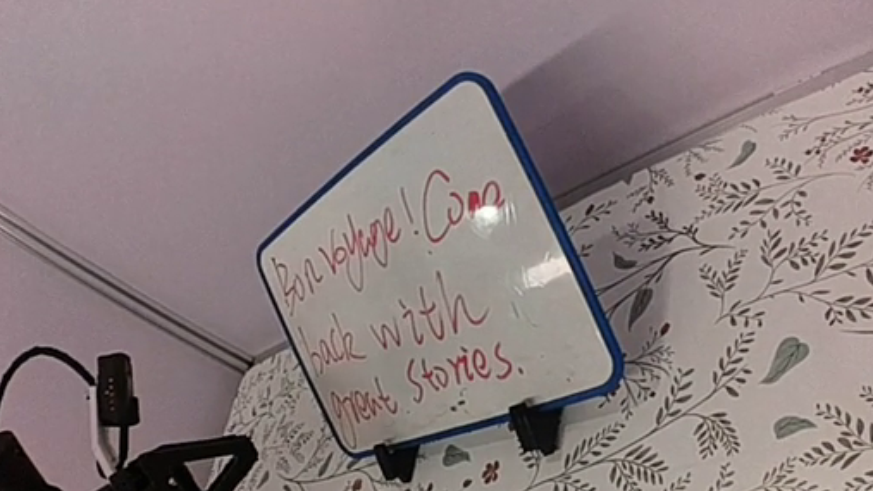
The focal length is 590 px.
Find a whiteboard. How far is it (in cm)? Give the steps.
Location: (436, 304)
Endpoints: (362, 153), (494, 422)
Span in the image = √((494 − 362)² + (422 − 153)²) = 300 px
Real span ≈ 20.8 cm
Depth = focal length × real span / span in the image = 590 × 20.8 / 300 = 40.9 cm
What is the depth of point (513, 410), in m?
0.369
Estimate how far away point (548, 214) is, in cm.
32.9
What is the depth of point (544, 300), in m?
0.345
